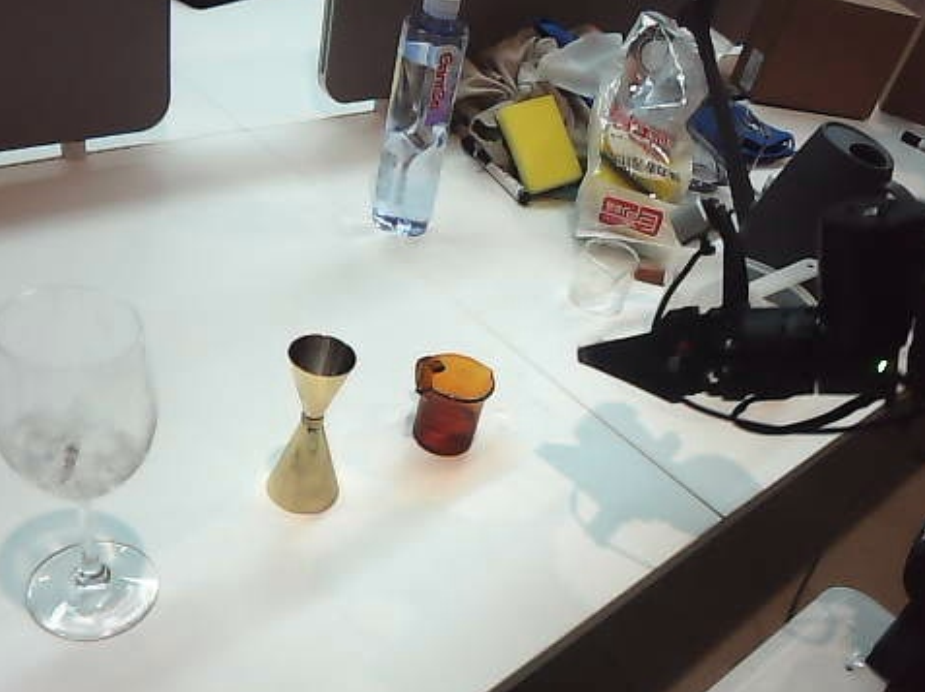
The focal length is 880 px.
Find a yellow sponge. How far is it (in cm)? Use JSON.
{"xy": [536, 134], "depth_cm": 103.4}
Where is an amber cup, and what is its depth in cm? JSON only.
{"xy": [452, 382], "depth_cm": 67.6}
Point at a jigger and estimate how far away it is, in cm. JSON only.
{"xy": [303, 483], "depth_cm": 61.7}
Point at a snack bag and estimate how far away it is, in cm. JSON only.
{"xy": [638, 169], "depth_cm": 98.1}
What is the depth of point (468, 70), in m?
1.087
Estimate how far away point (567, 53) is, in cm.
104.1
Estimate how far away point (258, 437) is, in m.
0.673
